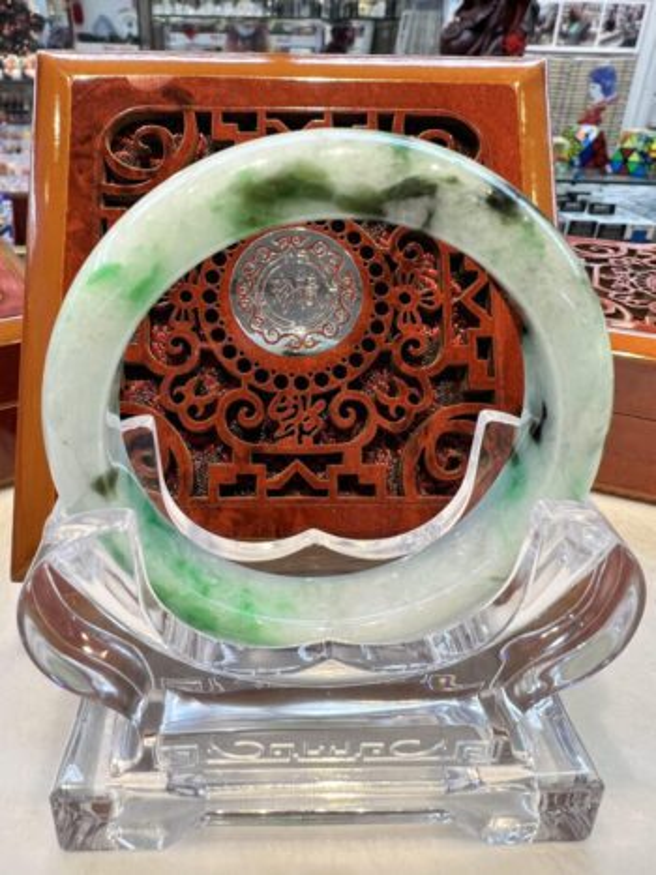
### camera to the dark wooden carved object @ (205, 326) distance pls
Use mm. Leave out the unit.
209

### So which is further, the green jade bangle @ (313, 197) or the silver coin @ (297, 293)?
silver coin

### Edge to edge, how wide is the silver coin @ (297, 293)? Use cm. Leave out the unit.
2.3

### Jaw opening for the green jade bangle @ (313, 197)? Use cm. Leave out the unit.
7.4

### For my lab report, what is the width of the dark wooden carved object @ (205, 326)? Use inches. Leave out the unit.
4.3

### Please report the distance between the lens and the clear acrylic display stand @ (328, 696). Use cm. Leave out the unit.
17.6

